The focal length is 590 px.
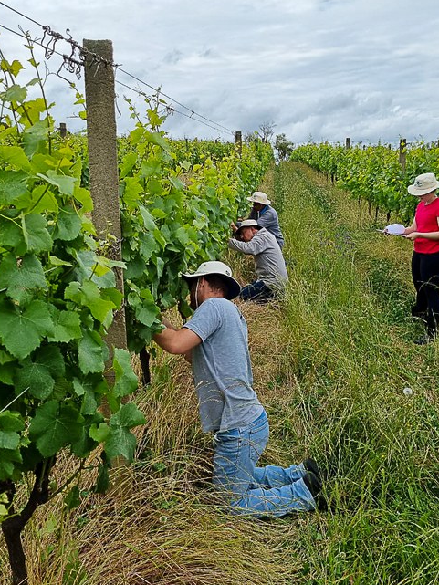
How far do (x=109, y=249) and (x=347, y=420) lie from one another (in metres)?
1.78

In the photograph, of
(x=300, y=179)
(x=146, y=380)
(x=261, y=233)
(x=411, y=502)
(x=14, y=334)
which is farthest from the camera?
(x=300, y=179)

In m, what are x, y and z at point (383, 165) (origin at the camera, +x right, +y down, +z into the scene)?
(3.17, -2.45, 11.38)

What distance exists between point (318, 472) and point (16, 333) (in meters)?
2.06

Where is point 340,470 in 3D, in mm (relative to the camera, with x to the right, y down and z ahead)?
(639, 936, 3119)

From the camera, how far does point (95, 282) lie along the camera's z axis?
72.2 inches

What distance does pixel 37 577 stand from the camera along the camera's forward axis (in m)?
2.06

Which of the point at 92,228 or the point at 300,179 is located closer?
the point at 92,228

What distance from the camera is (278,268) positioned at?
6.27m

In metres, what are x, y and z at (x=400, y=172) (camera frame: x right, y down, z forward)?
(3.04, -2.03, 9.93)

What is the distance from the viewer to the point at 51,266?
1708 millimetres

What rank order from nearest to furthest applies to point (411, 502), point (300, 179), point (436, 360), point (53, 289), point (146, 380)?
1. point (53, 289)
2. point (411, 502)
3. point (146, 380)
4. point (436, 360)
5. point (300, 179)

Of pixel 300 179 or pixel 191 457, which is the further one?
pixel 300 179

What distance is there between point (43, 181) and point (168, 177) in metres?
1.87

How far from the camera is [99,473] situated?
202 cm

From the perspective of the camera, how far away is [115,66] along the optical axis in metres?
2.42

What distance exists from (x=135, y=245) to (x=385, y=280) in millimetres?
5081

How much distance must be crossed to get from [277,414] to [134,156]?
1.97 meters

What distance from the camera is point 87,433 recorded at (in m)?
1.84

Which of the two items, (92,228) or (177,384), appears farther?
(177,384)

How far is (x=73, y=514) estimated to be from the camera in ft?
8.42

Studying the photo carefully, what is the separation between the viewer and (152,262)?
9.95 feet

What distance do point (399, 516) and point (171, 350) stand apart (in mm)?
1315
